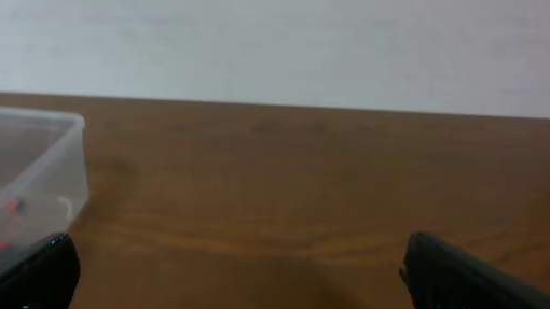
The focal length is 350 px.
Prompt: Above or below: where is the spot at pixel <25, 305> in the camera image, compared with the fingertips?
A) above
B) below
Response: B

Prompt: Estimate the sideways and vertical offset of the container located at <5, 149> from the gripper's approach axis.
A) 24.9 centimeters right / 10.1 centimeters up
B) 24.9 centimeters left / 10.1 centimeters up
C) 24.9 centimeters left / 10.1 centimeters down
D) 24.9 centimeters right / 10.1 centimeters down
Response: C

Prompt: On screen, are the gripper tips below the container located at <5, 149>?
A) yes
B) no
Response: A

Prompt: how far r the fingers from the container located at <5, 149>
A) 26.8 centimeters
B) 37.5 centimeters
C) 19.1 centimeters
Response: B

